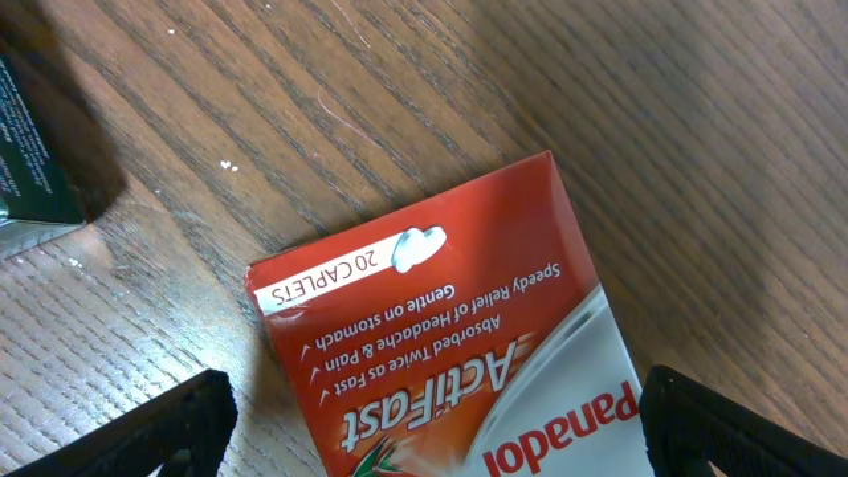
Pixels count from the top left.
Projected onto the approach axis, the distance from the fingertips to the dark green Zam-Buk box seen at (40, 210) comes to 1.6 centimeters.
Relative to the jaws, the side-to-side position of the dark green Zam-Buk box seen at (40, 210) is 8.5 centimeters left.
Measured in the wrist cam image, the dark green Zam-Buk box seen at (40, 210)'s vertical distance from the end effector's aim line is 3.7 centimeters up.
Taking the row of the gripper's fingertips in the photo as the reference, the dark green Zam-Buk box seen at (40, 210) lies above it.
